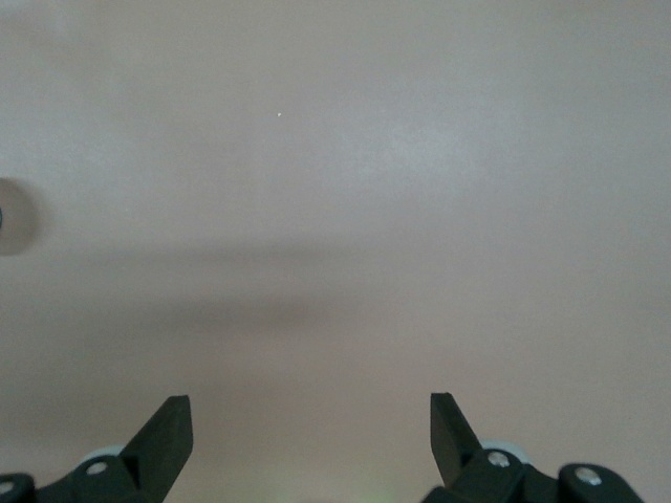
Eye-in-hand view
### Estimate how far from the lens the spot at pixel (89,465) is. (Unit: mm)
106 mm

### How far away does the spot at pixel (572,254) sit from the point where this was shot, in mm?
620 mm

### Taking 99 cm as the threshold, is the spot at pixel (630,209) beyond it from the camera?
No

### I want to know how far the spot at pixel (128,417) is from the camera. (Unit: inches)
26.7 in

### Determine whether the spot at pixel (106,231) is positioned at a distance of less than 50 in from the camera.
Yes

